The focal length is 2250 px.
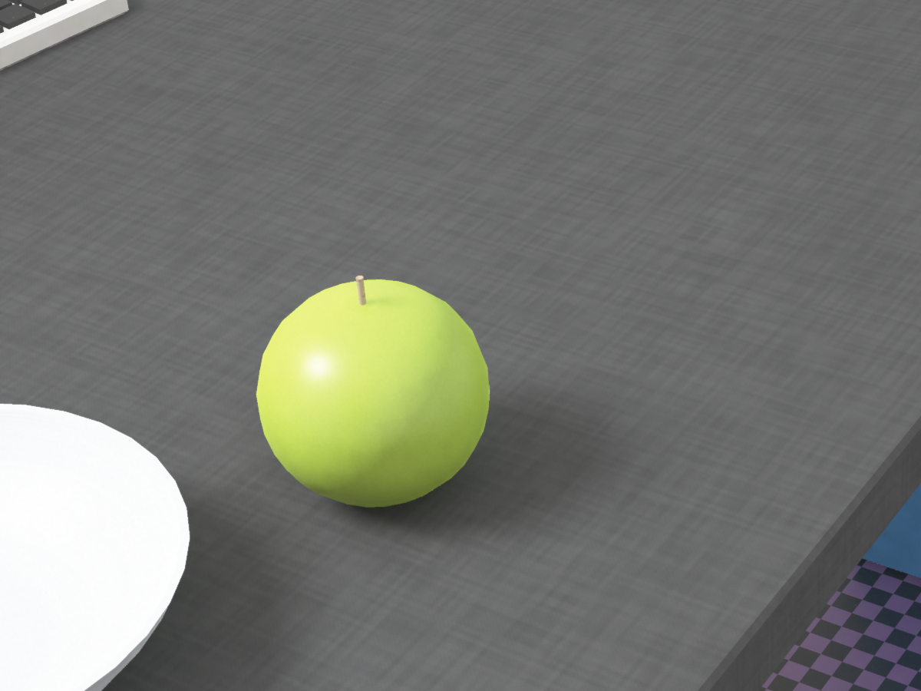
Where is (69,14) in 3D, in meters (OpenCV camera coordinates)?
(-0.190, -0.161, 1.094)

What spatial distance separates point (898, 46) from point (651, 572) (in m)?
0.385

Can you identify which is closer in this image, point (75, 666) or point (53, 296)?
point (75, 666)

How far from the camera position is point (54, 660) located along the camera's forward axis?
715 millimetres

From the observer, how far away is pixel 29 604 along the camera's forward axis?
73.9 cm

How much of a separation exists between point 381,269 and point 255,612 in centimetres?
20.9

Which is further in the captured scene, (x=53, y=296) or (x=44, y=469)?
(x=53, y=296)

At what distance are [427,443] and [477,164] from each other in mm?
255

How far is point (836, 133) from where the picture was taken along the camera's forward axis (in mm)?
964

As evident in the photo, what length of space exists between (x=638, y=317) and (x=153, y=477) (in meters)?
0.214

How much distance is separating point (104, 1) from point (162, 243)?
0.727 feet

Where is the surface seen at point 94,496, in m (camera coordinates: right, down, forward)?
(-0.123, 0.051, 0.759)

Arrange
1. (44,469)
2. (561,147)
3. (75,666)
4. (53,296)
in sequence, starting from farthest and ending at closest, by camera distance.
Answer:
(561,147)
(53,296)
(44,469)
(75,666)

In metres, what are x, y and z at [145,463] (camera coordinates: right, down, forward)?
(-0.104, 0.039, 0.745)

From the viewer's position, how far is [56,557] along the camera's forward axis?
29.70 inches

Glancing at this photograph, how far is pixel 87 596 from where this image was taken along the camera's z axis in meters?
0.736

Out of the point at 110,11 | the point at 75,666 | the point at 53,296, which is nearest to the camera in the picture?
the point at 75,666

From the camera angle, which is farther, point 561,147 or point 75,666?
point 561,147

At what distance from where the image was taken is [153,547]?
72.8cm

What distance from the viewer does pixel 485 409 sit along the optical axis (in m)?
0.759

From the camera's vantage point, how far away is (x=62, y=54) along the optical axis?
108.7 centimetres

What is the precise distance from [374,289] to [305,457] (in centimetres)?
6.1

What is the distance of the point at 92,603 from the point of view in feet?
2.404
